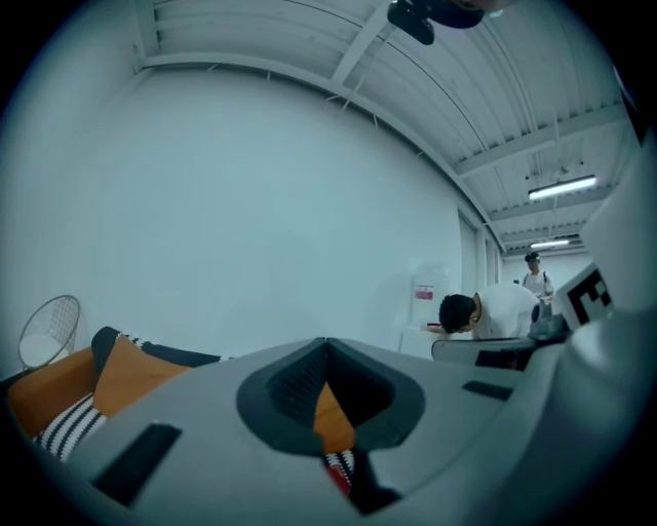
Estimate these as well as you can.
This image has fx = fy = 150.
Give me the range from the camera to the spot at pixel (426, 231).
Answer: 135.3 centimeters.
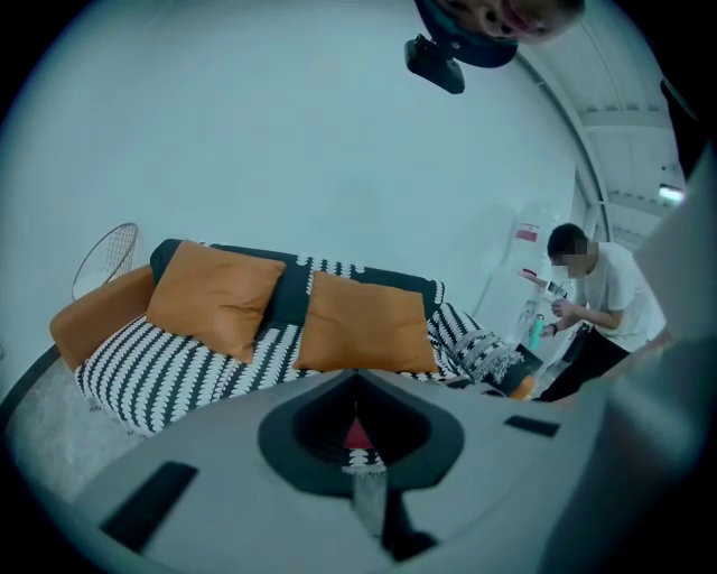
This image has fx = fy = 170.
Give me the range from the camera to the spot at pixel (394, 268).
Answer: 83.9 centimeters.
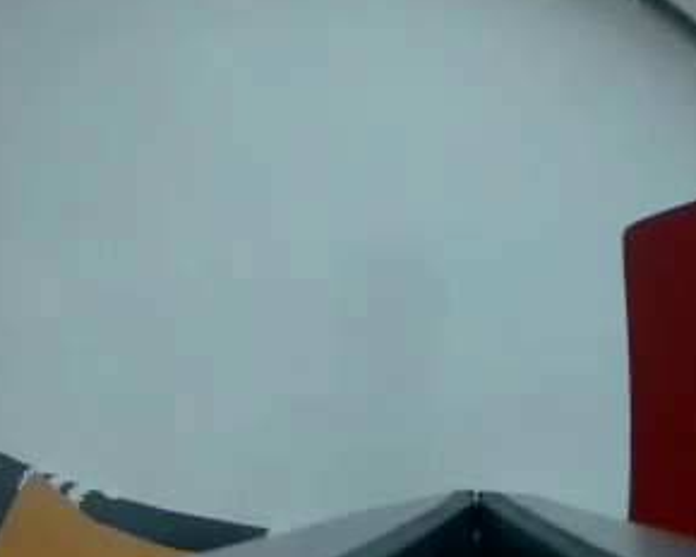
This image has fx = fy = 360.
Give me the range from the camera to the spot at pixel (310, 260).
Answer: 81.9 centimeters.
